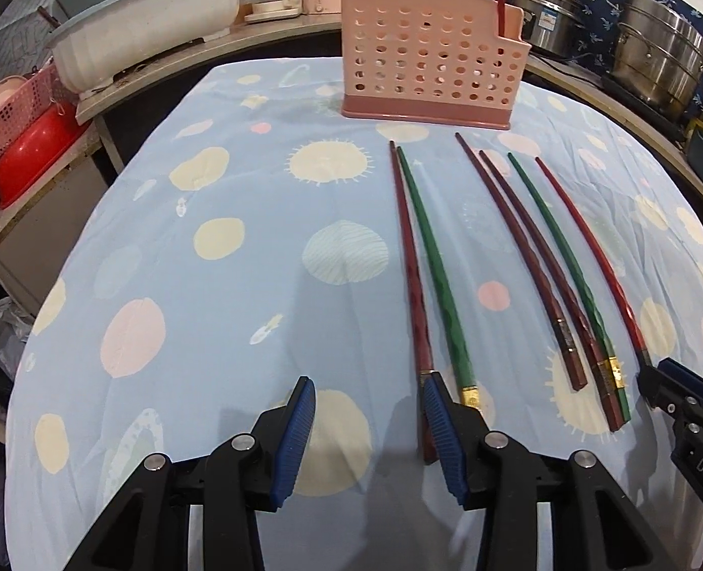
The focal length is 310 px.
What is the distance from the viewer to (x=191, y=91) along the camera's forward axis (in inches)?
13.58

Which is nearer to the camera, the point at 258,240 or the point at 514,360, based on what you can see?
the point at 514,360

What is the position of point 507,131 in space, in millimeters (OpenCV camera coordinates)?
(165, -169, 276)

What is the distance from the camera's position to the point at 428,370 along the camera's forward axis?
0.438 ft

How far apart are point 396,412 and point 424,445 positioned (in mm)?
19

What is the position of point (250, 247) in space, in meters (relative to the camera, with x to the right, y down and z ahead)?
(-0.061, -0.023, 0.178)

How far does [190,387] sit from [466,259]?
0.16 meters

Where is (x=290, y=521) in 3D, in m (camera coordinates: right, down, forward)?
(-0.025, 0.091, 0.095)

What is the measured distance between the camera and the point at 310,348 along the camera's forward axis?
14.1 cm

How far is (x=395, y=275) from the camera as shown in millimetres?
167

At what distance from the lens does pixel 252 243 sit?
0.591ft

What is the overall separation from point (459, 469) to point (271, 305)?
11.8cm

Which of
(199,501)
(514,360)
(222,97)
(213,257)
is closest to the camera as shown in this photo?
(199,501)

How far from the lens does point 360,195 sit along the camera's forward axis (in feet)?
0.68

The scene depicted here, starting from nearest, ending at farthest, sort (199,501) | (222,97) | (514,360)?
(199,501)
(514,360)
(222,97)

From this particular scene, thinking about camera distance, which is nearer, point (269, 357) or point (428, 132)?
point (269, 357)

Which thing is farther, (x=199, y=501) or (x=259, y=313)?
(x=259, y=313)

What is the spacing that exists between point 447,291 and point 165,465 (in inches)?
5.80

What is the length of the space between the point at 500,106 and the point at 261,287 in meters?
0.30

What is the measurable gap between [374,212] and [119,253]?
18.2 centimetres

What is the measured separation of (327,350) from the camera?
140 millimetres

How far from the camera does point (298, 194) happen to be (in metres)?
0.21

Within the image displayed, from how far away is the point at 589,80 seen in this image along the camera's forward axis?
0.56m
